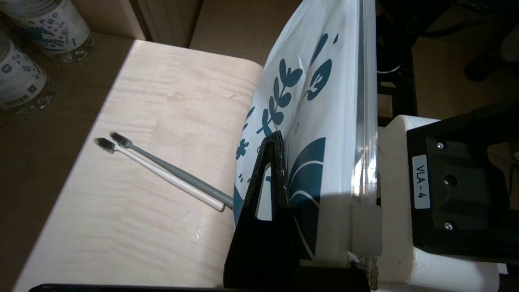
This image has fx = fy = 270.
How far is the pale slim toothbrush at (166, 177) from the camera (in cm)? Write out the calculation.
Physical size ≈ 17.7 cm
Edge pixels: (95, 138), (223, 209)
Size in the image = √((223 - 95)² + (209 - 138)²) = 146 px
Depth = focal length × physical size / size in the image = 270 × 17.7 / 146 = 32.7 cm
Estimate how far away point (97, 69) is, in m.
0.372
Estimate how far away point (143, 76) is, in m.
0.373
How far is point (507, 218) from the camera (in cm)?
16.9
